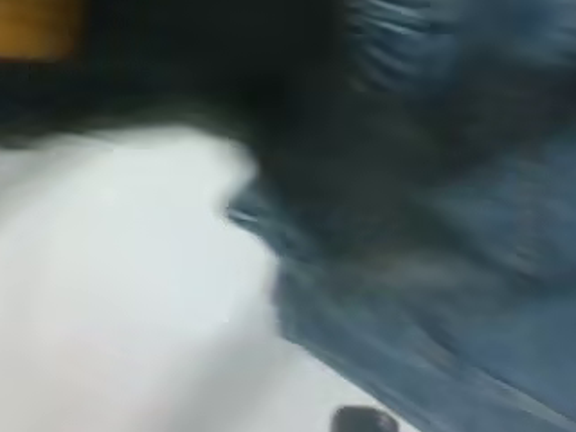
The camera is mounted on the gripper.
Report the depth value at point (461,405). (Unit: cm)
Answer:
42.0
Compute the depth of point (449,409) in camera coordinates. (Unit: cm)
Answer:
42.8
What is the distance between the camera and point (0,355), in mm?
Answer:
692
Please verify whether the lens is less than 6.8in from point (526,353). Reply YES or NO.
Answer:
NO.
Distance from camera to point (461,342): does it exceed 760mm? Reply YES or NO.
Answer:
NO.
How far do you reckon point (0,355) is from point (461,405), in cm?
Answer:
36.8
